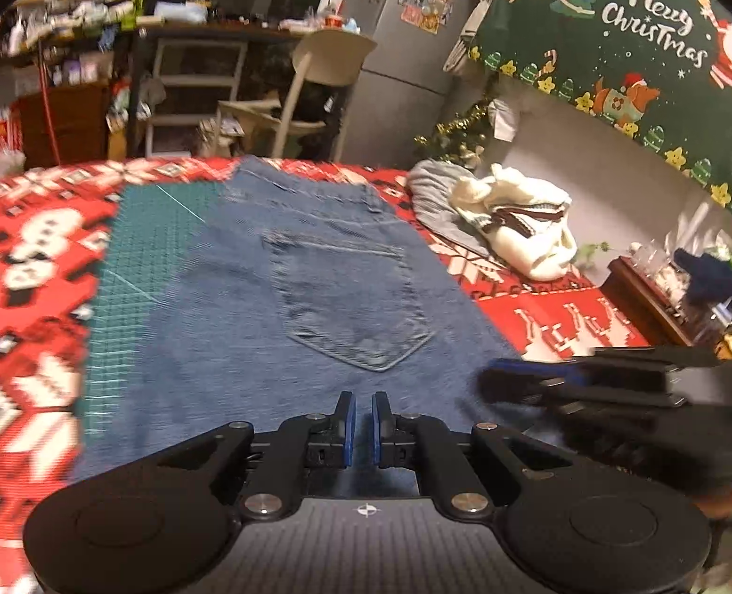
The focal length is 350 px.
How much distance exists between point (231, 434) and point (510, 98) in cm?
158.9

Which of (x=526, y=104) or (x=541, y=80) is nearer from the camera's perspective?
(x=541, y=80)

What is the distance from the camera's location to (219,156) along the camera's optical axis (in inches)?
57.20

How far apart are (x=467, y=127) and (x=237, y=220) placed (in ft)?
4.83

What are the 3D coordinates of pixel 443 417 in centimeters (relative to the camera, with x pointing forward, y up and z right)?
(18.8, -6.8, 4.4)

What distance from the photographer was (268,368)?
17.8cm

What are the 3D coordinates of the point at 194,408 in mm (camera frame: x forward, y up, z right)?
(146, -52, -81)

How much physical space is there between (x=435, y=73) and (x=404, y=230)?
1.56 meters

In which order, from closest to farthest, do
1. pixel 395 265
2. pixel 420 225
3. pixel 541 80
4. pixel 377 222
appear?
pixel 395 265
pixel 377 222
pixel 420 225
pixel 541 80

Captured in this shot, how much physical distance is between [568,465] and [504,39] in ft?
5.13

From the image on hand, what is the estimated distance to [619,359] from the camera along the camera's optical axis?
0.519ft

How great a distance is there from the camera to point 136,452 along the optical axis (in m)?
0.12

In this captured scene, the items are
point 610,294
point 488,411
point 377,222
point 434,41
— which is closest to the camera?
point 488,411

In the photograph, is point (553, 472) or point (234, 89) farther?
point (234, 89)

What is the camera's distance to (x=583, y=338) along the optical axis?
1.102ft

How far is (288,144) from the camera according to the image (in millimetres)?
1043

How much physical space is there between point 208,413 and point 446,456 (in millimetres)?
118

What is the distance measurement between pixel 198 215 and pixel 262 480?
0.29 metres

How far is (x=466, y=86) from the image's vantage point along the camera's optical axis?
143.6 cm

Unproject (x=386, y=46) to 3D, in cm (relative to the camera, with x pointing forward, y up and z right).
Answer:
(127.4, 112.3, 8.9)

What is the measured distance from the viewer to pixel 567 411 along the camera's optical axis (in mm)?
133

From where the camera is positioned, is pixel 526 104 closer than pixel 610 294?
No

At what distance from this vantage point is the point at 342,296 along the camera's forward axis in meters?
0.24
